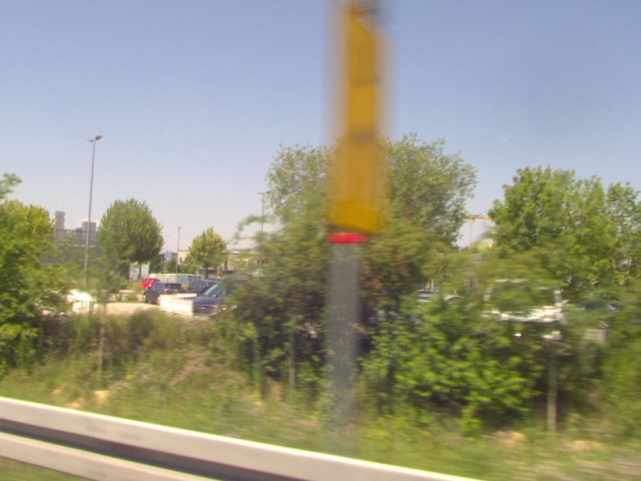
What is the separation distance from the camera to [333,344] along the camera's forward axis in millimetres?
14726

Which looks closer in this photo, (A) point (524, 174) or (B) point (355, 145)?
(B) point (355, 145)

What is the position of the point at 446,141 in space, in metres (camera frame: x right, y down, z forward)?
(5.45, -4.22, 32.46)

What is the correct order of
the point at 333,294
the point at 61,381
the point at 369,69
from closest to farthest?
the point at 369,69 < the point at 333,294 < the point at 61,381

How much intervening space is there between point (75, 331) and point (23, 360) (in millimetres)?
1451

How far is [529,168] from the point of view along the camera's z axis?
45.1 meters

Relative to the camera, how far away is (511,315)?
1287cm

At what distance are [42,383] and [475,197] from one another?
71.8ft

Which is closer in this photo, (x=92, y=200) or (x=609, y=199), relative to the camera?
(x=92, y=200)

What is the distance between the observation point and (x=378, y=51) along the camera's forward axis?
306 cm

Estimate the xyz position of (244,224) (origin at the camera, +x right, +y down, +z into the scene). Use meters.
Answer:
(-1.80, -0.36, 16.60)

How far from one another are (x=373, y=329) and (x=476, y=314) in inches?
142

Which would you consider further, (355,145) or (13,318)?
(13,318)

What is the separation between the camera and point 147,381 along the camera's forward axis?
15640mm

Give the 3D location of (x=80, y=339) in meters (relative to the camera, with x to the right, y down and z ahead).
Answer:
(-6.06, 2.40, 17.33)

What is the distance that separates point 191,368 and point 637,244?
38721 mm

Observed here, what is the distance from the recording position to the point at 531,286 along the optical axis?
518 inches

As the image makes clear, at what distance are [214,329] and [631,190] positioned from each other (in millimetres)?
37657

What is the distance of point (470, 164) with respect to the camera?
105 feet

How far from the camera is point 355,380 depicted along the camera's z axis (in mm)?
14709

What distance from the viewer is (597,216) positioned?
141 feet

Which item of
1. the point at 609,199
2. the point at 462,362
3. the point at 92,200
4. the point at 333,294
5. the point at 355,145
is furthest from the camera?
the point at 609,199

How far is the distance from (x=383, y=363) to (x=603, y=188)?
31.8 m
